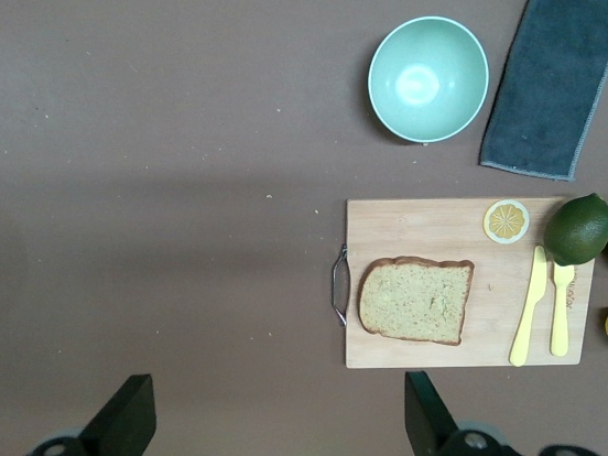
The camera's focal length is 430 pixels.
Q: distance camera point <193, 149>
I need it in millimeters.
A: 533 millimeters.
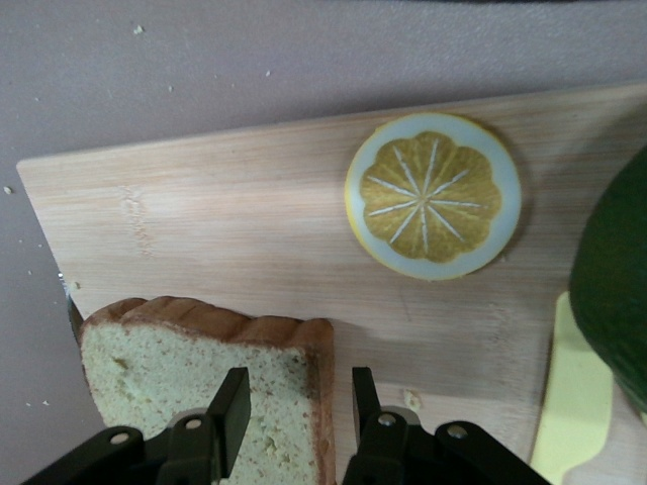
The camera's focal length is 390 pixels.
Q: distance camera point <233, 62>
I need it in millimeters.
A: 153 millimeters.
